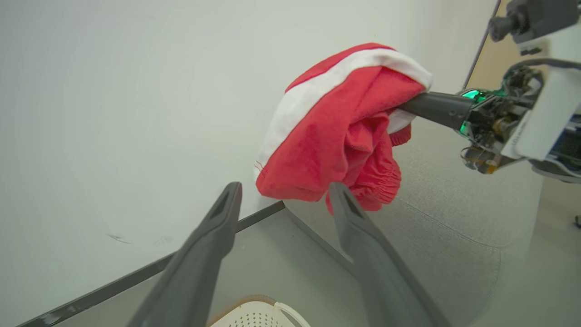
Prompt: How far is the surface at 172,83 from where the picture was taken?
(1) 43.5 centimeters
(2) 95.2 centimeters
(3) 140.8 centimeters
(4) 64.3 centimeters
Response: (1)

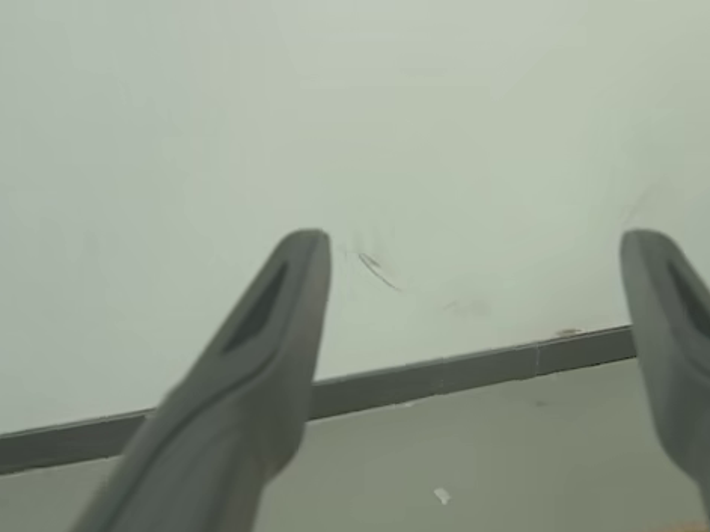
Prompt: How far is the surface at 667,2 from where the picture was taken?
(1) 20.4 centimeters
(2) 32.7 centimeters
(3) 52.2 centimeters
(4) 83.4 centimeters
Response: (3)

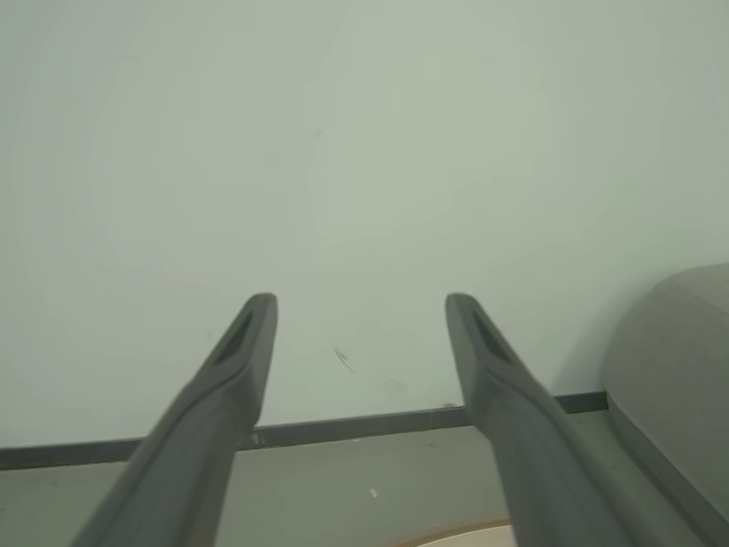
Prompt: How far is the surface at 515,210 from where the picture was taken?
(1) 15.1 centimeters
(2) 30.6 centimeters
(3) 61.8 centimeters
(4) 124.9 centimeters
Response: (3)

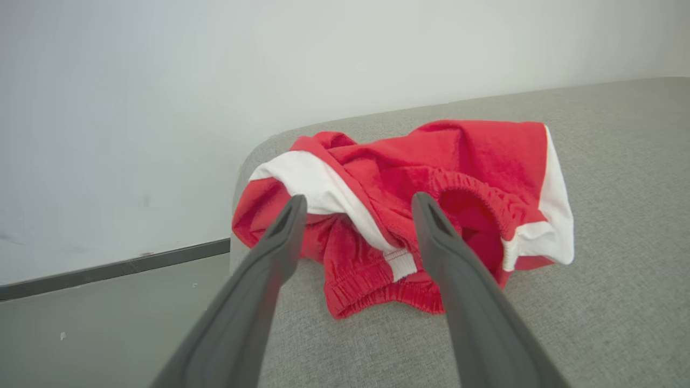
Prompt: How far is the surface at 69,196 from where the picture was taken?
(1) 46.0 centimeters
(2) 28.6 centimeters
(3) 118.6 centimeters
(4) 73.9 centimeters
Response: (1)

